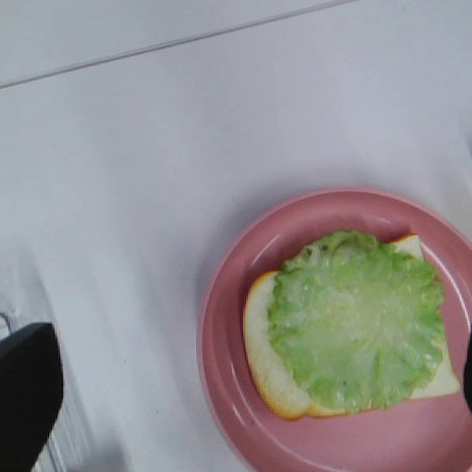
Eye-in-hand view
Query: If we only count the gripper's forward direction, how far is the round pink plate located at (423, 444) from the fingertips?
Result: 163 millimeters.
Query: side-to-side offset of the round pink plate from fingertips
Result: 110 millimeters to the right.
